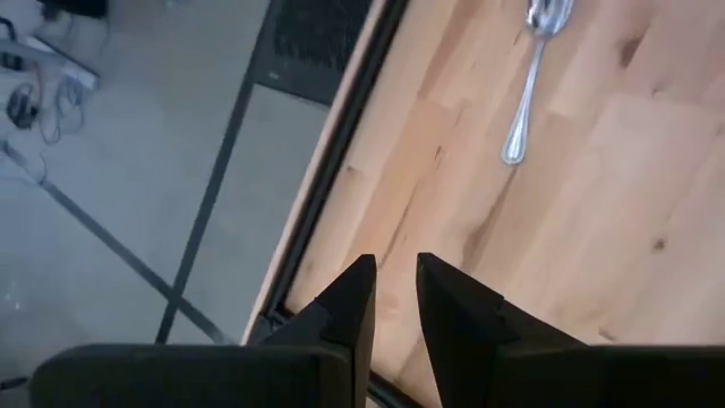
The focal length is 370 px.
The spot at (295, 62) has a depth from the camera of 73.3 cm.
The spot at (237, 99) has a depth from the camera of 154.5 cm.
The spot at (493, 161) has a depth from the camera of 37.9 cm.
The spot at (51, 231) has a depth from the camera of 221.4 cm.
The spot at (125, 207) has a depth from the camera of 190.5 cm.
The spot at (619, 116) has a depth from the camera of 33.2 cm.
